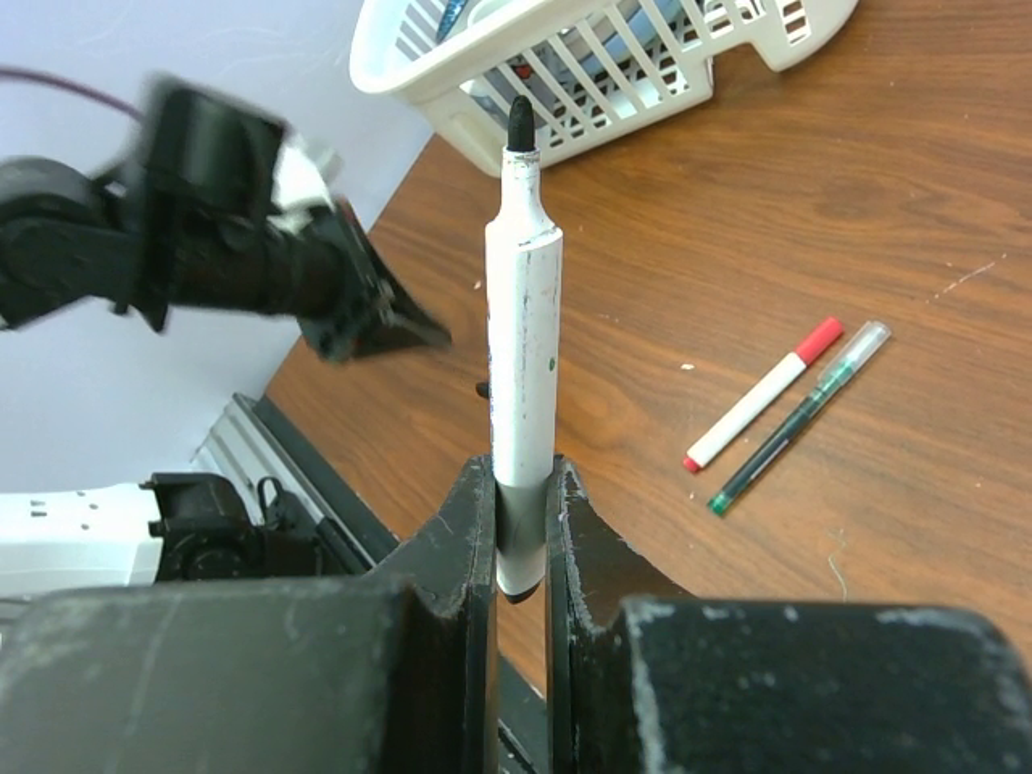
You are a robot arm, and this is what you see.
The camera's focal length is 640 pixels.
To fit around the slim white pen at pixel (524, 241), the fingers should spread 1.2 centimeters.
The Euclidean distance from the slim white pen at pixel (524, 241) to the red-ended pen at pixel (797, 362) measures 31.6 centimeters.
